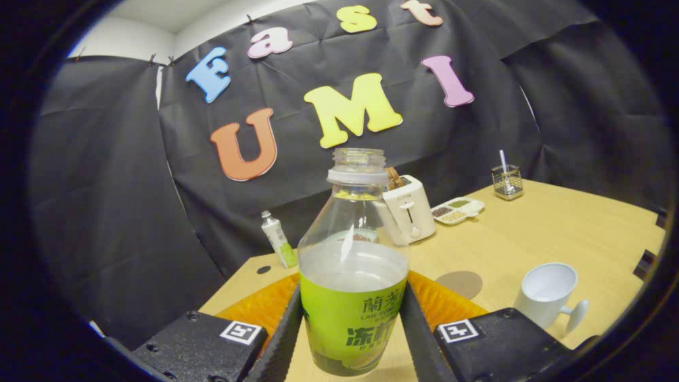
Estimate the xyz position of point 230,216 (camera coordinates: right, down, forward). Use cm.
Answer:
(-47.5, 12.6, 85.6)

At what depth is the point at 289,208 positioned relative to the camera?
2.801 ft

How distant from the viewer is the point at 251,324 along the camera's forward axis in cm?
7.1

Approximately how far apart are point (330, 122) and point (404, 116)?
29.6 cm

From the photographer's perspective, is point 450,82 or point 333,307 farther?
point 450,82

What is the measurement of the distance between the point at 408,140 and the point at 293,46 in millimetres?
749

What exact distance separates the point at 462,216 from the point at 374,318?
58.7 centimetres

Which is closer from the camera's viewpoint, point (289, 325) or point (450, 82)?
point (289, 325)

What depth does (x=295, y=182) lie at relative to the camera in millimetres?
845

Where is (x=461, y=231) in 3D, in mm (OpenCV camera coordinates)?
(327, 129, 513)

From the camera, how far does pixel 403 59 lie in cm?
76.9

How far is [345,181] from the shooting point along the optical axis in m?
0.11

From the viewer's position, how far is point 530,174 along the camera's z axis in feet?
2.51

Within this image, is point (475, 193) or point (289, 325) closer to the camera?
point (289, 325)

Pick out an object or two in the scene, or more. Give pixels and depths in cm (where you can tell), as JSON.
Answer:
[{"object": "round brown coaster", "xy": [460, 283], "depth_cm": 31.0}, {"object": "uncapped clear bottle", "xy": [352, 276]}, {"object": "wire holder", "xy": [507, 181]}, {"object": "orange ribbed mat", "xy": [259, 306], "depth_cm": 9.5}, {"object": "wooden table", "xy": [564, 228]}, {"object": "divided snack tray", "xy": [456, 209], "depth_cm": 64.0}]

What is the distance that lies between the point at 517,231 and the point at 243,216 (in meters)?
0.96

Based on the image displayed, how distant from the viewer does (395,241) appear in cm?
10.7

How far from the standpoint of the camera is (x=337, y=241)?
10.3cm
